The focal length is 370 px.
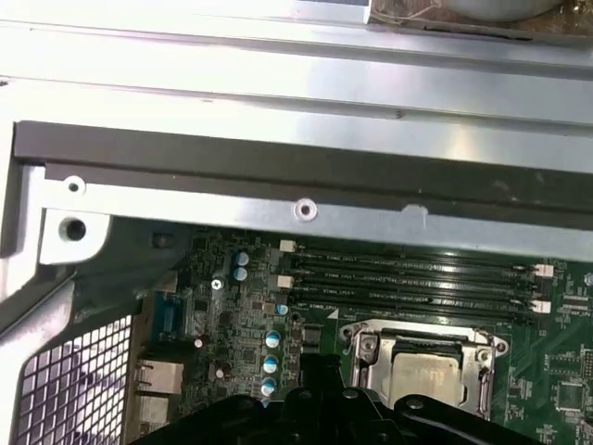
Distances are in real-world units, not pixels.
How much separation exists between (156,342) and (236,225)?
169 millimetres

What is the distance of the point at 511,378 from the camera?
8.71 inches

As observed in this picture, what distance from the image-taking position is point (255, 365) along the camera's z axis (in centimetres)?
22.3

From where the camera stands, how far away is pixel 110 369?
17.1cm

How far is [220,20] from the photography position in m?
0.252

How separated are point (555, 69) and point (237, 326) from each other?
0.275m

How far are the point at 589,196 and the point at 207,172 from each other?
80 mm

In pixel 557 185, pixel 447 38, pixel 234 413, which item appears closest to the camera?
pixel 557 185

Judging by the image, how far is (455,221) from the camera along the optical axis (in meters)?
0.077

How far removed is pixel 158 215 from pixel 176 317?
0.520 ft

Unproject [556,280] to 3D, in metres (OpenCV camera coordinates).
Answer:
(0.161, 0.033, 0.223)

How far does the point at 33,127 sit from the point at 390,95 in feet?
0.737

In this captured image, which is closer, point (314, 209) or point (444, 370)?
point (314, 209)

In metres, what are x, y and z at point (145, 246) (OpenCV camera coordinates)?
(-0.054, 0.007, 0.133)

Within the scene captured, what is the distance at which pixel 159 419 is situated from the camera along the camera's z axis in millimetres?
196

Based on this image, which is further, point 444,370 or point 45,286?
point 444,370

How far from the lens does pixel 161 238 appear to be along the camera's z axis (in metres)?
0.142

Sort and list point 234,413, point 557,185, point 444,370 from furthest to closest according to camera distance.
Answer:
point 444,370, point 234,413, point 557,185

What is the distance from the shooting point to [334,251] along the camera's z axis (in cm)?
22.3

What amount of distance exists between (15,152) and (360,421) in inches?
4.08

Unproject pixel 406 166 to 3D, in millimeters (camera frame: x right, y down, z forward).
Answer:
(23, -12, 76)

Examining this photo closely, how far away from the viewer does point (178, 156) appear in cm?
7.7

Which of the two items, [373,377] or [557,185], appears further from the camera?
[373,377]
